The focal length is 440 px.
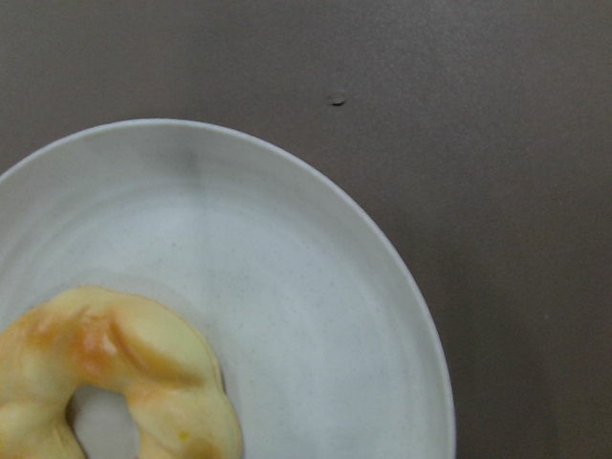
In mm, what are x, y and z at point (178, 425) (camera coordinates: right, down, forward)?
(-45, 68, 153)

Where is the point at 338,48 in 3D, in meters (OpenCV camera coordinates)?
(0.012, -0.069, 0.170)

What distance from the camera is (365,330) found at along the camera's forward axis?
0.158 meters

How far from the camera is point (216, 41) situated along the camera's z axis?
17.9 centimetres

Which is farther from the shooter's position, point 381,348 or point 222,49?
point 222,49

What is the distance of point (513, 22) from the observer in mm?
158

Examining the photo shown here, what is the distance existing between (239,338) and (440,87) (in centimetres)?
12.1

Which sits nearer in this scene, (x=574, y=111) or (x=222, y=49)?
(x=574, y=111)

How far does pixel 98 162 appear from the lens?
0.168m

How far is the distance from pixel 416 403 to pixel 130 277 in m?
0.120

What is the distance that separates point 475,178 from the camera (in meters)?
0.159

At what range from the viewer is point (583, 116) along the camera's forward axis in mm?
153

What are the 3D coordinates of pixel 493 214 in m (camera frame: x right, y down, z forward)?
(0.067, -0.005, 0.158)

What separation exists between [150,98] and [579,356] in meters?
0.189

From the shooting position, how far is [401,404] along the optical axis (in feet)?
0.496

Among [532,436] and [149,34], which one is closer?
[532,436]

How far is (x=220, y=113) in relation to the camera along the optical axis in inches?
7.01

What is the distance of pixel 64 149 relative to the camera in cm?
16.4

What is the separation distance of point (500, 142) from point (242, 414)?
140mm

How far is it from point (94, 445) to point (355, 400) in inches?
4.37

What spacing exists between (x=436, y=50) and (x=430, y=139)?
0.108 feet
